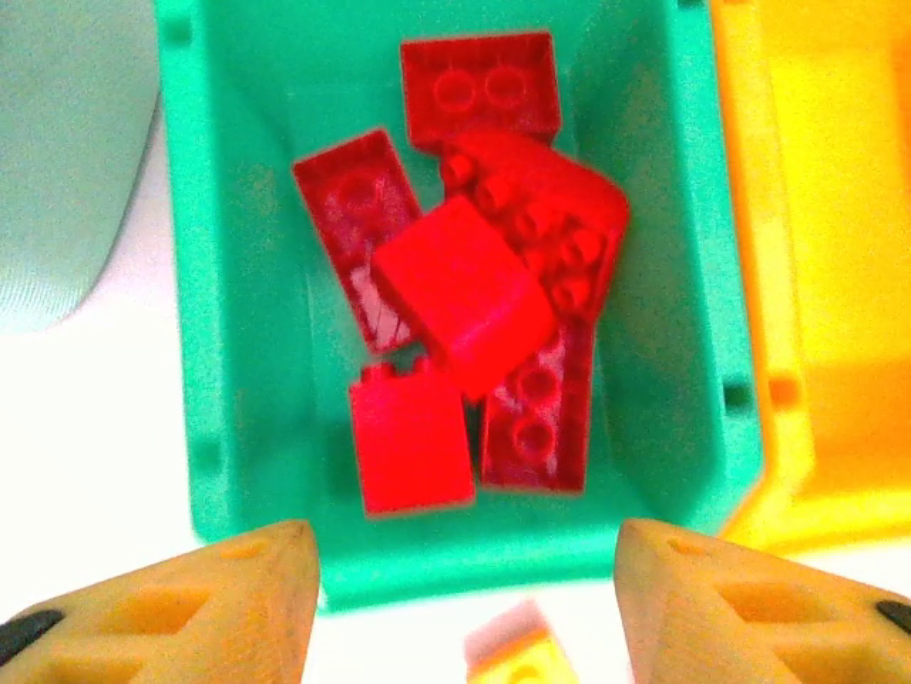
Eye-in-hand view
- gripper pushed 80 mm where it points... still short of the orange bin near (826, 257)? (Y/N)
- Y
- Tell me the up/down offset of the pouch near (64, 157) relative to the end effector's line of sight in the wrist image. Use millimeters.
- About 52 mm up.
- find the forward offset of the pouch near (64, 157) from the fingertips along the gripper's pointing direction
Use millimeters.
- 88 mm ahead.
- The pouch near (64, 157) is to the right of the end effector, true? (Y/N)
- N
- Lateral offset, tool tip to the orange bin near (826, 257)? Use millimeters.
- Should be 130 mm right.
